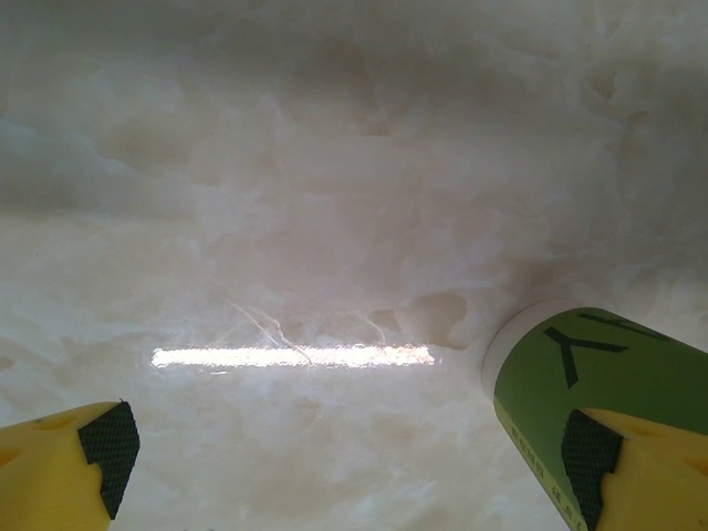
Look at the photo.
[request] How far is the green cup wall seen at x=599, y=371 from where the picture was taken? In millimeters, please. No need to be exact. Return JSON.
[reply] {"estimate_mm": 136}
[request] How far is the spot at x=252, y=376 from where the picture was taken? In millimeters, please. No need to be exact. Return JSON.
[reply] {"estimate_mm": 163}
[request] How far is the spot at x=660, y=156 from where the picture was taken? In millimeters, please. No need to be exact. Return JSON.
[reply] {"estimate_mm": 172}
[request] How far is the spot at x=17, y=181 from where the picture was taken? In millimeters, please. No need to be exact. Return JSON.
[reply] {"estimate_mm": 123}
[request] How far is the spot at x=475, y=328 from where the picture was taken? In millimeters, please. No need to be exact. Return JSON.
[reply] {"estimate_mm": 180}
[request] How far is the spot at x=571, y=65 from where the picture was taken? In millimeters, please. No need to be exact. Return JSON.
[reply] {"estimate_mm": 150}
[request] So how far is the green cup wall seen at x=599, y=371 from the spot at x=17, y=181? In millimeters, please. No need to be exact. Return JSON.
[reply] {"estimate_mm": 183}
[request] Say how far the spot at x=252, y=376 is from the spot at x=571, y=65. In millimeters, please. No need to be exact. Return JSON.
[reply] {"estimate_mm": 159}
